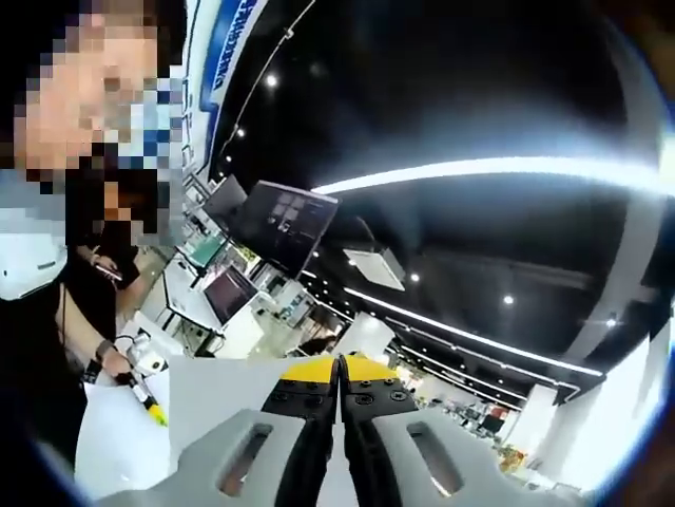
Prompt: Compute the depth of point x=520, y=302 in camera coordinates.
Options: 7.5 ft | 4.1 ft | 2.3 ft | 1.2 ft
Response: 7.5 ft

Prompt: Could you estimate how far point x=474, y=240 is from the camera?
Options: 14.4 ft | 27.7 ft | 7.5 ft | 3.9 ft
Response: 7.5 ft

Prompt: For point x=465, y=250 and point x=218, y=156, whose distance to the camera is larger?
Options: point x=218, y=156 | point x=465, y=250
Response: point x=218, y=156

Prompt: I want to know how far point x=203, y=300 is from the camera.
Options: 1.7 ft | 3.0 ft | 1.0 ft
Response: 3.0 ft

